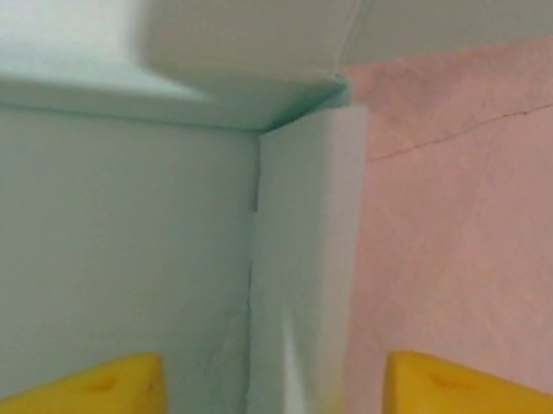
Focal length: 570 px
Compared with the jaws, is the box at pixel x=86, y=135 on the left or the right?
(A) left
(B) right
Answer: (A)
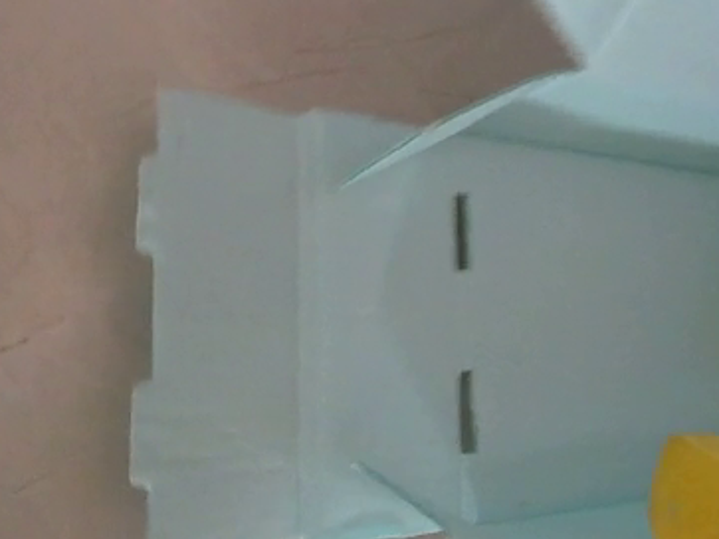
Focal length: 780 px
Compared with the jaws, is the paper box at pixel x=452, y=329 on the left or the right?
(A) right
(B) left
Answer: (A)
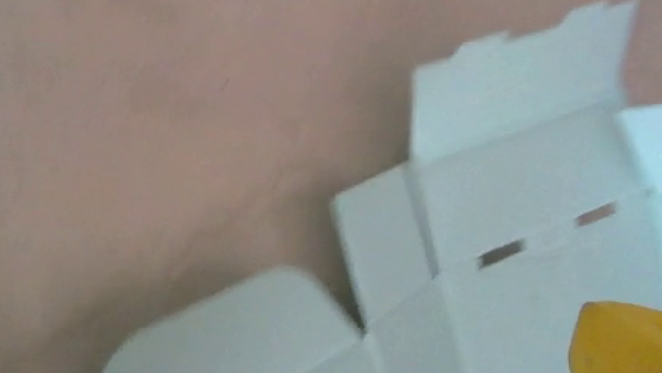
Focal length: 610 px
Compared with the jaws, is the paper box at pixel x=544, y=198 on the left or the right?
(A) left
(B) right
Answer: (B)
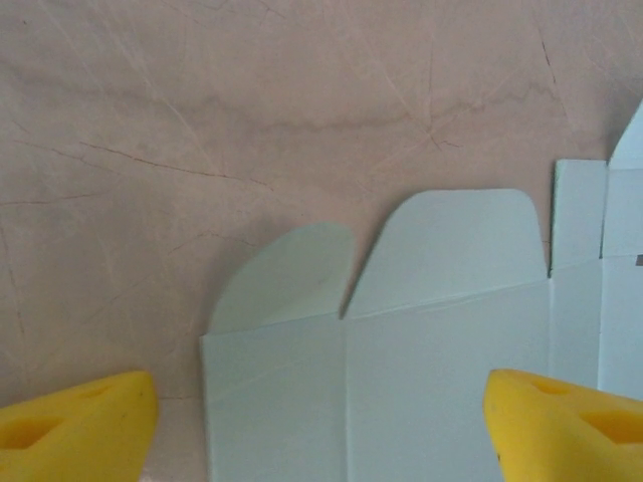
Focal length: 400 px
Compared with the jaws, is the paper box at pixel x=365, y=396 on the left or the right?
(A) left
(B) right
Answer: (B)
